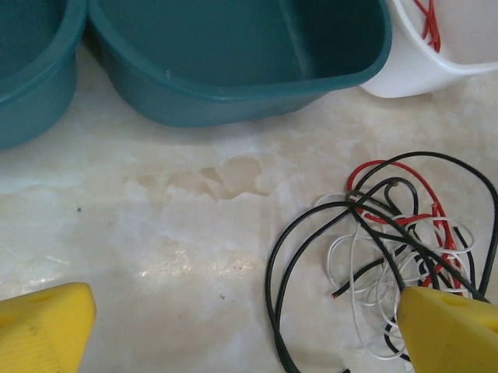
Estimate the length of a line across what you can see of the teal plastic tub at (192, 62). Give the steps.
Actual span ≈ 14.1 cm
Opposite edges: (105, 63), (384, 63)
Span in the image = 384 − 105 = 279 px
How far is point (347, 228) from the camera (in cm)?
21.5
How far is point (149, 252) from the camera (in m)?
0.16
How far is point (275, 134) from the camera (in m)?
0.21
